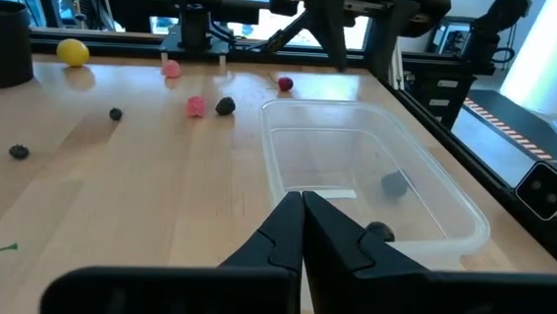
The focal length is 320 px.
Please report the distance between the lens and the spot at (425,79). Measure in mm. roughly 666 mm
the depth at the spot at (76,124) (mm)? roughly 395 mm
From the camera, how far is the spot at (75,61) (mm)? roughly 530 mm
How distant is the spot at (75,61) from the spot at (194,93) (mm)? roughly 225 mm
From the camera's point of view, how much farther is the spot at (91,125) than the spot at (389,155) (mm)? roughly 105 mm
